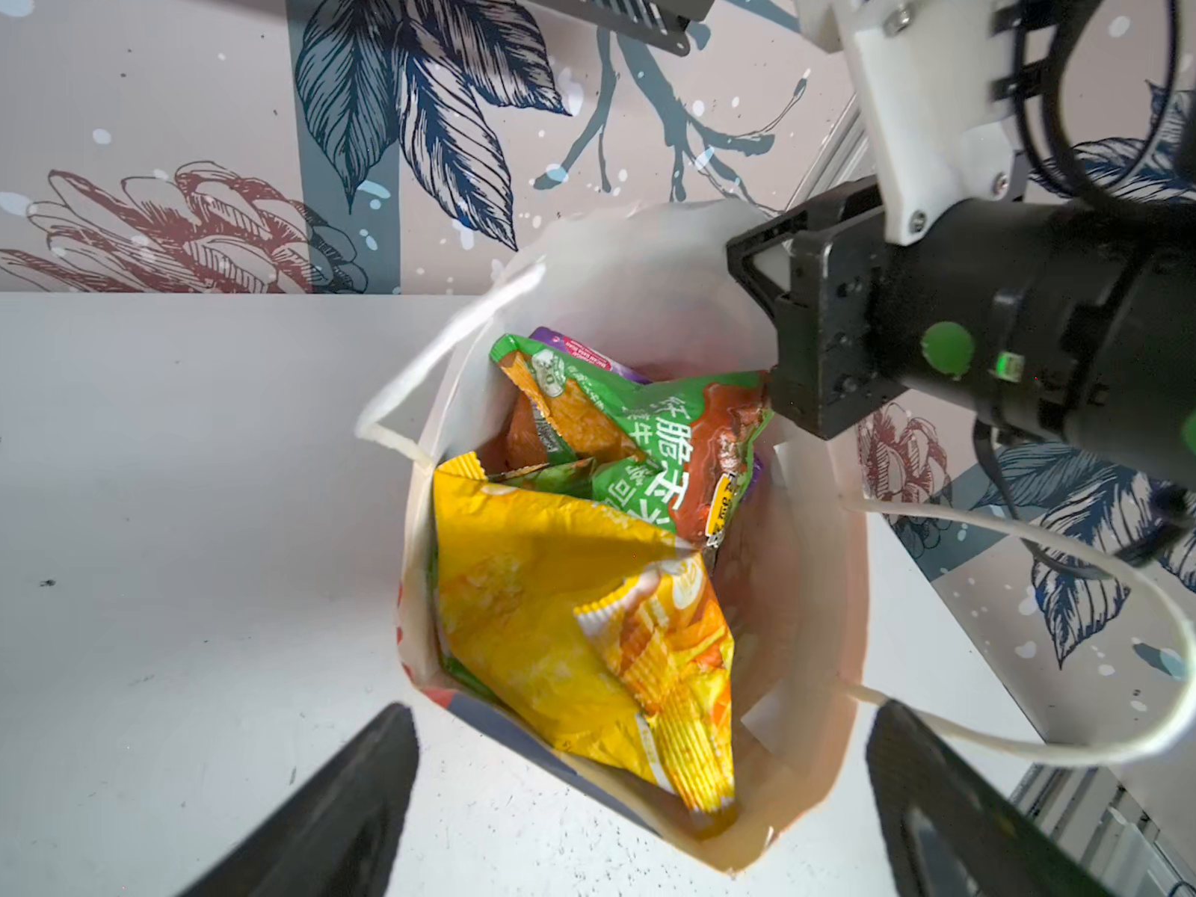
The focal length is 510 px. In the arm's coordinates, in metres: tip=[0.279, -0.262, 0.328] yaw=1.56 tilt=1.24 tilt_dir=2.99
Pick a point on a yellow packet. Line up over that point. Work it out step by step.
Yellow packet: pixel (535, 552)
Spot straight below the gripper: (434, 874)
Offset right in the image ≈ -0.012 m (measured parallel to the ground, though from here the point appears right of the landing spot)
Offset up in the image ≈ 0.067 m
Image right, in the arm's axes = (cos(yaw), sin(yaw)) = (cos(1.56), sin(1.56)) = (0.011, 1.000)
Image up, in the arm's axes = (-sin(yaw), cos(yaw)) = (-1.000, 0.011)
Move = offset right × image right + offset up × image up = -0.012 × (0.011, 1.000) + 0.067 × (-1.000, 0.011) = (-0.067, -0.011) m
New position = tip + move = (0.279, -0.262) + (-0.067, -0.011) = (0.212, -0.273) m
Distance to move = √((-0.067)² + (-0.011)²) = 0.068 m
Lined up before the move (within 0.02 m)? 0.068 ≥ 0.02, so no
